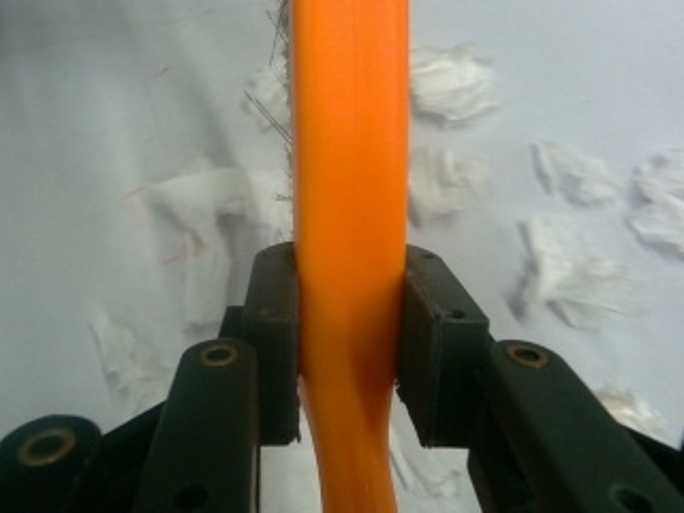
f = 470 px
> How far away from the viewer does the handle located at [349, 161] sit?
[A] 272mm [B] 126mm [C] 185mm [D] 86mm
[D] 86mm
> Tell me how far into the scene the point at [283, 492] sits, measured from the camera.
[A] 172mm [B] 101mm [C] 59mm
[A] 172mm
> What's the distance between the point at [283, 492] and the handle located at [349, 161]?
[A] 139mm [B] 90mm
[A] 139mm
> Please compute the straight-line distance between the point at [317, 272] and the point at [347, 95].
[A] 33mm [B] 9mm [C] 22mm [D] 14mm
[A] 33mm
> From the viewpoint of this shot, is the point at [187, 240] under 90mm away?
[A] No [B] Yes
[A] No
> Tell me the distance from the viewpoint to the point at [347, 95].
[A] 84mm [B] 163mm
[A] 84mm
